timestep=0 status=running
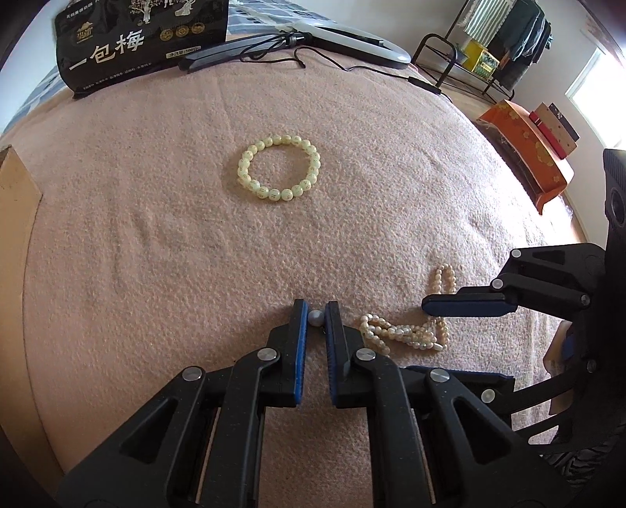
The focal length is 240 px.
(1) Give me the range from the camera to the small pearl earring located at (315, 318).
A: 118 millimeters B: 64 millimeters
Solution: A
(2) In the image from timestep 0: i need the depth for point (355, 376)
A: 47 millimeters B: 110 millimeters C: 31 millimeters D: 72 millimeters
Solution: D
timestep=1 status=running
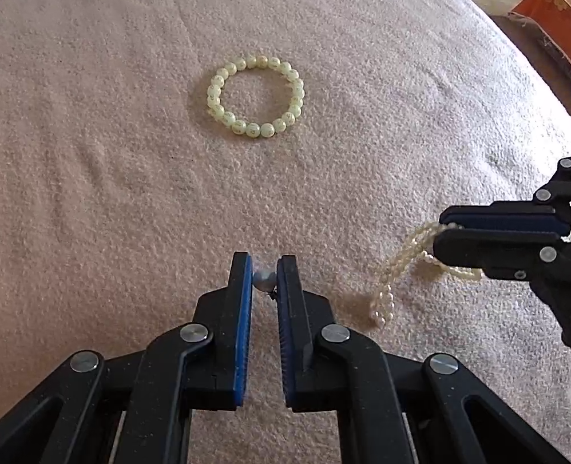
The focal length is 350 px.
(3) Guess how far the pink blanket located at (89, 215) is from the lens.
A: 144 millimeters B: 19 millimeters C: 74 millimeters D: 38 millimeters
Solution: A
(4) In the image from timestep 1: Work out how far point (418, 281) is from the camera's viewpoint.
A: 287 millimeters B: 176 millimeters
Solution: B
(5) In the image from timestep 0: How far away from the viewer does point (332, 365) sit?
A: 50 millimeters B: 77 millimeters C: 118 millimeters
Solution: B
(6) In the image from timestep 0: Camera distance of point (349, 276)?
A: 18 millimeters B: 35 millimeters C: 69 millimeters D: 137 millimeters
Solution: D
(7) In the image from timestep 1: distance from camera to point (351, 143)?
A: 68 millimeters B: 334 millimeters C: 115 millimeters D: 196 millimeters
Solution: D
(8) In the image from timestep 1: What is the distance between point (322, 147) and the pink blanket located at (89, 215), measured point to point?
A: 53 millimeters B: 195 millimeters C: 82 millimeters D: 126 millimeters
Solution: D
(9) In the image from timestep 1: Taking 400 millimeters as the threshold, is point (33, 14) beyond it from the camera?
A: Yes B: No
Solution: B
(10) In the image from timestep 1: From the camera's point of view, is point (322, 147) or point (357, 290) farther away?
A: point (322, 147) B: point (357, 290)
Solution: A
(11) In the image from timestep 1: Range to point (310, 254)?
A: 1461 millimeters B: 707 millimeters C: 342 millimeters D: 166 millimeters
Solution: D
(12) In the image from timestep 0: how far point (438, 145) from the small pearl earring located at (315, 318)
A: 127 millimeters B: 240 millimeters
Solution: B
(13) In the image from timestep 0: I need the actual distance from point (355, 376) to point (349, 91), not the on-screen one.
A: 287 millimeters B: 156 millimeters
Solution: A
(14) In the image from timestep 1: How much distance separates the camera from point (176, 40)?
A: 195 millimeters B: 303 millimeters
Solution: A
